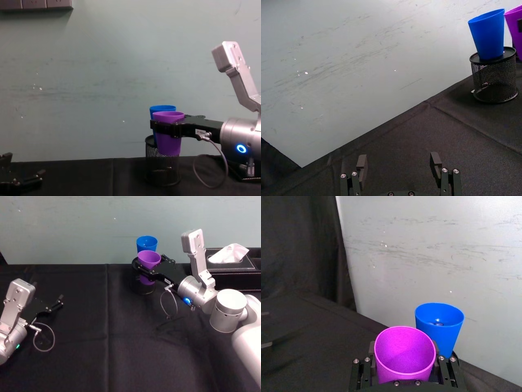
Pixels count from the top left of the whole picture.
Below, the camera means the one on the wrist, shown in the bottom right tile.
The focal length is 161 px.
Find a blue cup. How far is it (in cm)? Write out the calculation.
Location: (439, 326)
Endpoints: (415, 319), (458, 335)
Span in the image = √((458 − 415)² + (335 − 319)²) = 46 px
Actual span ≈ 5.5 cm
Depth = focal length × actual span ÷ span in the image = 161 × 5.5 ÷ 46 = 19.2 cm
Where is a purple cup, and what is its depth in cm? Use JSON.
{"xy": [404, 353], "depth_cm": 16.8}
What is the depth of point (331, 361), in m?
0.360
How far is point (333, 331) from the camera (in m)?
0.461
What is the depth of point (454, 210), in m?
0.504
